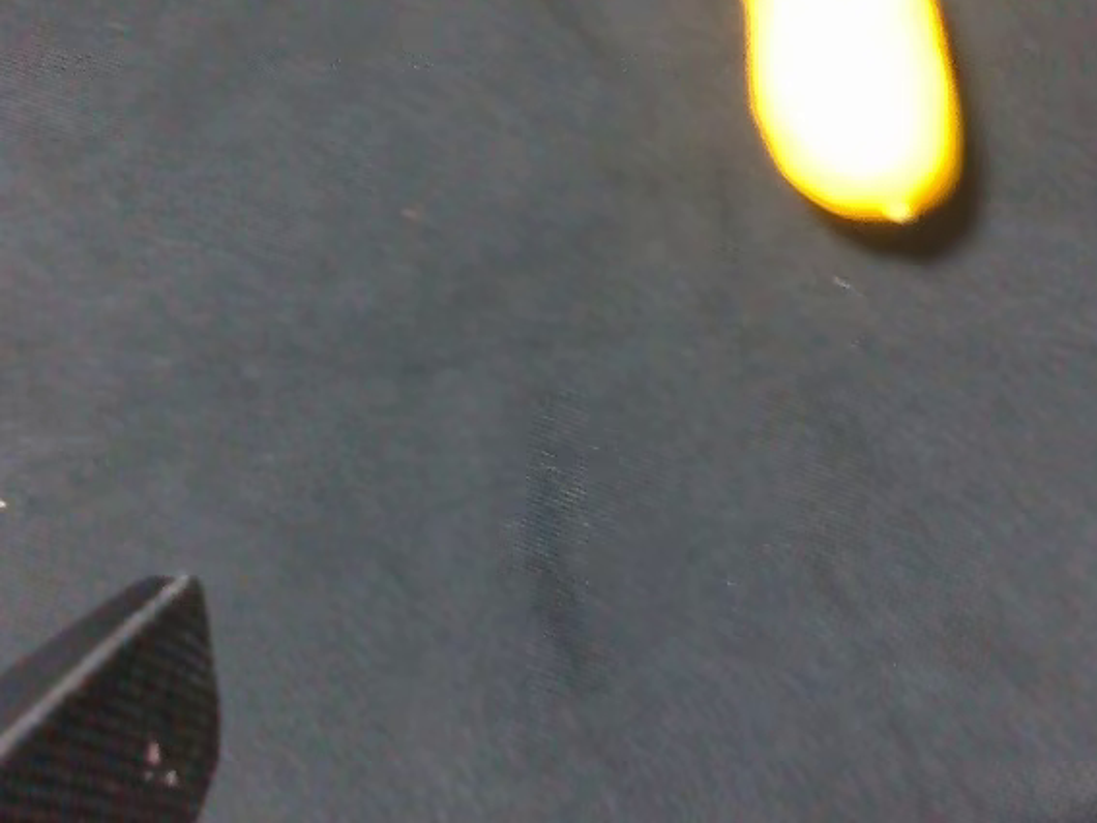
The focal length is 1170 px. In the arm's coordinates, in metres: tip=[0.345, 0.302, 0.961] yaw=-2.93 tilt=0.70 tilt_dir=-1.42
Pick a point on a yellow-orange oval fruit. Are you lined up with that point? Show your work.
Yellow-orange oval fruit: pixel (850, 60)
Going straight down, the gripper lands at: (601, 696)
Error right in the image ~ 0.073 m
Error up in the image ~ 0.181 m
Image right, in the arm's axes = (cos(yaw), sin(yaw)) = (cos(-2.93), sin(-2.93)) = (-0.978, -0.210)
Image up, in the arm's axes = (-sin(yaw), cos(yaw)) = (0.210, -0.978)
Move = error right * image right + error up * image up = 0.073 * (-0.978, -0.210) + 0.181 * (0.210, -0.978) = (-0.033, -0.192) m
New position = tip + move = (0.345, 0.302) + (-0.033, -0.192) = (0.312, 0.110) m
Distance to move = sqrt((-0.033)**2 + (-0.192)**2) = 0.195 m
Lined up (within 0.02 m)? 0.195 >= 0.02, so no
